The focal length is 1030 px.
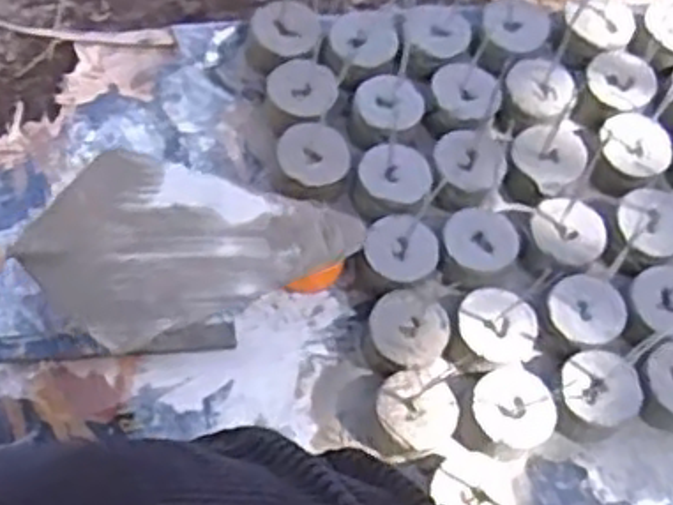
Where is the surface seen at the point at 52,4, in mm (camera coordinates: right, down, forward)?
(-245, -212, 872)

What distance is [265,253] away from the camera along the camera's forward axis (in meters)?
0.667

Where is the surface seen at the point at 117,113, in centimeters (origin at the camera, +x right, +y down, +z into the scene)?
(-17.1, -10.7, 79.0)

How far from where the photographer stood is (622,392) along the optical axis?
68.9cm

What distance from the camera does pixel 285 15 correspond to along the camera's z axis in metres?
0.814

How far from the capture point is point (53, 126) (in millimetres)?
780

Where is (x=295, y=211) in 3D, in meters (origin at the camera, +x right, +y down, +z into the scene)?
(-0.029, -0.027, 0.681)

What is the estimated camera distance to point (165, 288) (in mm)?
638

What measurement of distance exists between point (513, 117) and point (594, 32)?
0.095 metres

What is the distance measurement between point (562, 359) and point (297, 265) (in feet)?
0.627

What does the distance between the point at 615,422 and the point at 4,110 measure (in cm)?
50.4

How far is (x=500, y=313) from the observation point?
70.8 centimetres

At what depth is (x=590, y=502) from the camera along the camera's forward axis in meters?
0.688

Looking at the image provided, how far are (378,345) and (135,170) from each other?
19.9cm

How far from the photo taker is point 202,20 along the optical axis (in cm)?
85.1

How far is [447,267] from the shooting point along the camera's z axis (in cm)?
72.3
